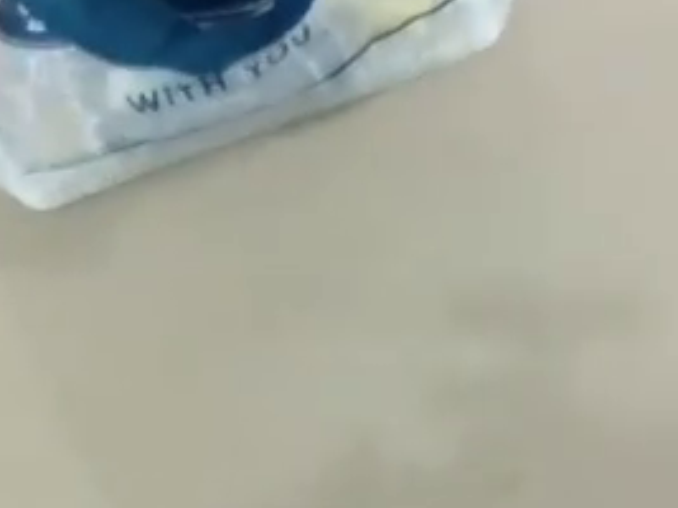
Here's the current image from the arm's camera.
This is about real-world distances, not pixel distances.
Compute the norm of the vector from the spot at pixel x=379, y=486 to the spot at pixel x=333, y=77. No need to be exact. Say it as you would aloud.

eighteen centimetres

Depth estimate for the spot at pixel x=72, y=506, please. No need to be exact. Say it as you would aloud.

forty-one centimetres

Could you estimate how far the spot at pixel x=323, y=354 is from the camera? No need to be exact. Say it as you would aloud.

forty-one centimetres

